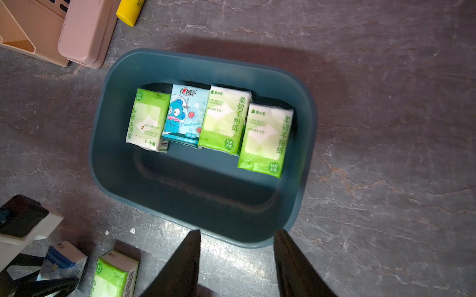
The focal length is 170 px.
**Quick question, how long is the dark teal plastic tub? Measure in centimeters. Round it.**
The estimate for the length of the dark teal plastic tub is 25 cm.

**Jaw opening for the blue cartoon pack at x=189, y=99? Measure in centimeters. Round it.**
The width of the blue cartoon pack at x=189, y=99 is 5 cm.

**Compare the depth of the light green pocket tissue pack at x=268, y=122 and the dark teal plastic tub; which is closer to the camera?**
Comparing the light green pocket tissue pack at x=268, y=122 and the dark teal plastic tub, the smaller distance from the camera belongs to the light green pocket tissue pack.

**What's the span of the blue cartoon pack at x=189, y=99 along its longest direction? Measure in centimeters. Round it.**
The physical length of the blue cartoon pack at x=189, y=99 comes to roughly 7 cm.

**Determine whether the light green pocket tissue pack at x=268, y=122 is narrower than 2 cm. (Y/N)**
N

